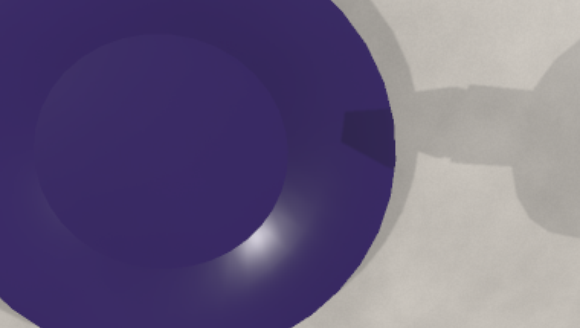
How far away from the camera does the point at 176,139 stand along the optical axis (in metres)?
0.213

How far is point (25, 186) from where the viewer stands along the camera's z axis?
0.210 m

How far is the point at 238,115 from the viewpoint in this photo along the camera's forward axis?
8.36 inches

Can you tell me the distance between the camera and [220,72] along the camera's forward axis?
0.675ft

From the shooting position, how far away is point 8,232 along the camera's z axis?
21.1 cm

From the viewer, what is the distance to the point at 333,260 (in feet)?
0.742

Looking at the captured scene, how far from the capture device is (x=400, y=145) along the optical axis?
228 millimetres

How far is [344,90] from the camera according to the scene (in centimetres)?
20.3
